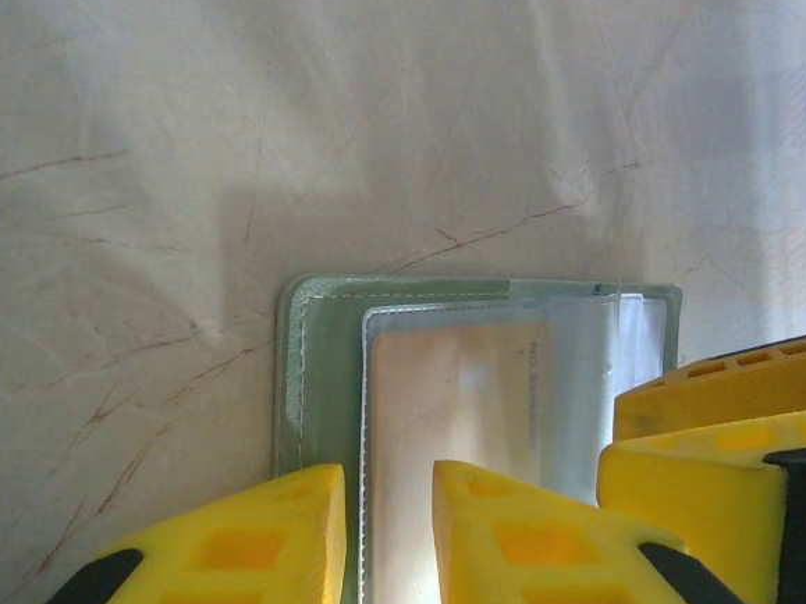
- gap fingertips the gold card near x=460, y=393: 3.1 centimeters
